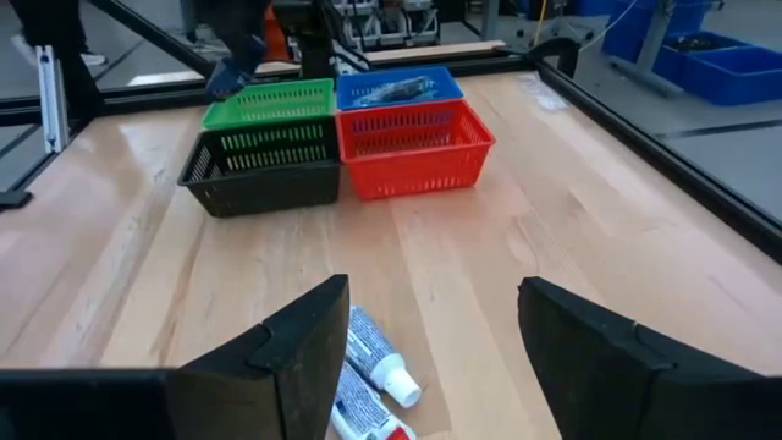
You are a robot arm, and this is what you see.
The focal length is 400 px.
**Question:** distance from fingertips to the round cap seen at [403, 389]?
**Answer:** 151 mm.

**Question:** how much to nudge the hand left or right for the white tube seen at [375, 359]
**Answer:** Left 22 mm.

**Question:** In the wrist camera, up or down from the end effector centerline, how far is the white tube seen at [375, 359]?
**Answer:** Down 113 mm.

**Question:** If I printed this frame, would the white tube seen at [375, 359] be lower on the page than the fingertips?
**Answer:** Yes.

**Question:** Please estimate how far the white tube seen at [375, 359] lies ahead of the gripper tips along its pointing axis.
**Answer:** 108 mm.

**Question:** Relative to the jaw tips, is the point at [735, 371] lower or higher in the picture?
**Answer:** Lower.

